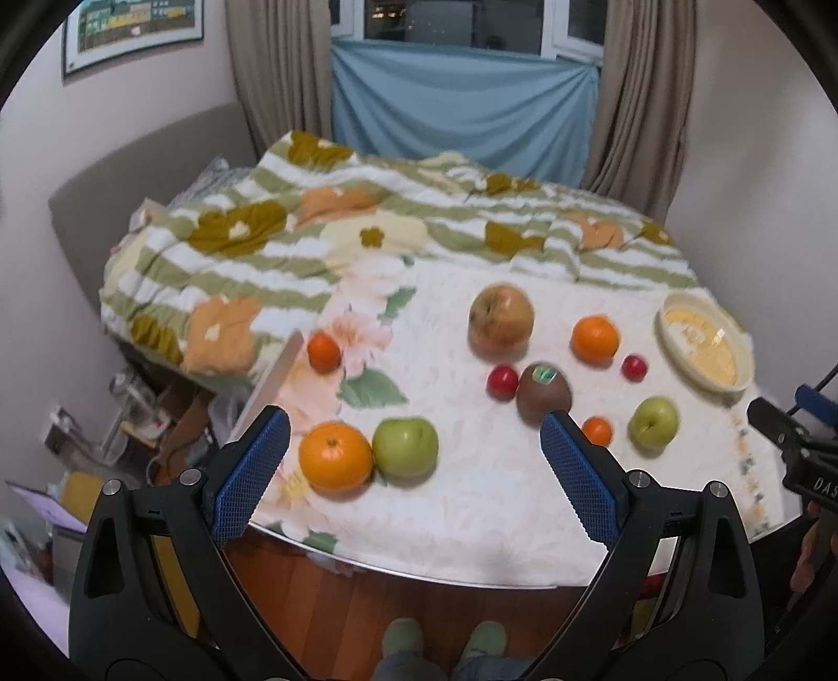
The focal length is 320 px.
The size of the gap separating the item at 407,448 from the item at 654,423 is 19.6 cm.
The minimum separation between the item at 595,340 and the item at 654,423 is 7.1 cm.
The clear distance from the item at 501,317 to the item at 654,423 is 13.5 cm.
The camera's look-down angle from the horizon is 48 degrees.
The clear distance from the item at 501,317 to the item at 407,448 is 11.6 cm.
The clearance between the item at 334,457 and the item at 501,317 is 15.2 cm.
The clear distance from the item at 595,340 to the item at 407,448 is 19.6 cm.
